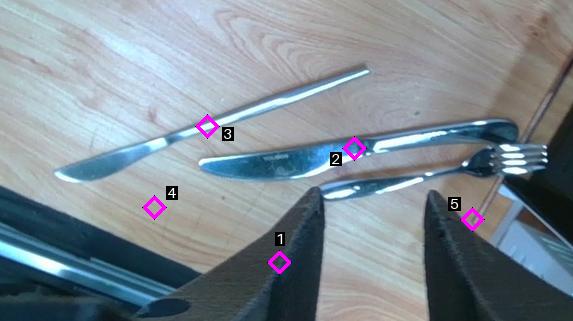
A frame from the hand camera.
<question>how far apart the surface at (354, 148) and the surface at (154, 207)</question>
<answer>14.3 cm.</answer>
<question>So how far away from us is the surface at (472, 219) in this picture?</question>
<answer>41.2 cm.</answer>
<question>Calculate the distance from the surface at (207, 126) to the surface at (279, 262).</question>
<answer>29.6 cm.</answer>
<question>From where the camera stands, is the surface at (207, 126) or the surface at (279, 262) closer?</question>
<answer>The surface at (279, 262).</answer>
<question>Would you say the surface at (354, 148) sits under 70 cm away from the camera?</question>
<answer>Yep.</answer>
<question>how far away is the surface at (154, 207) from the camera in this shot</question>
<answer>40.5 cm.</answer>
